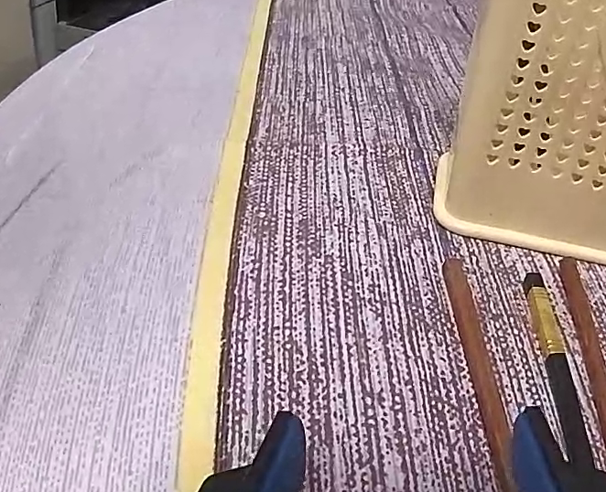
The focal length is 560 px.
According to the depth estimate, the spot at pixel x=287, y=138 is 27.8 cm from the camera.
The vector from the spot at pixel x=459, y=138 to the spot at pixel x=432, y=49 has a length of 19.8 cm.
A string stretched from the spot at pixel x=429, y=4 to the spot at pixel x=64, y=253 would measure 39.4 cm.
